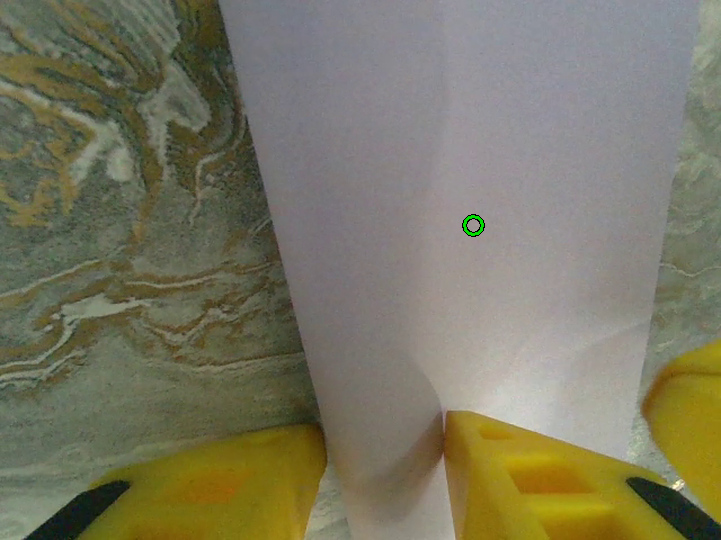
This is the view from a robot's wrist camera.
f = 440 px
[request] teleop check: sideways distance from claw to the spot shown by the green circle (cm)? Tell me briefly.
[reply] That's 1.9 cm to the right.
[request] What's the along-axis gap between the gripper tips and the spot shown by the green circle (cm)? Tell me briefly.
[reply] I'd say 1.2 cm.
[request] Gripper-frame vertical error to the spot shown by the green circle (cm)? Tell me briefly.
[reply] You need 4.3 cm up.
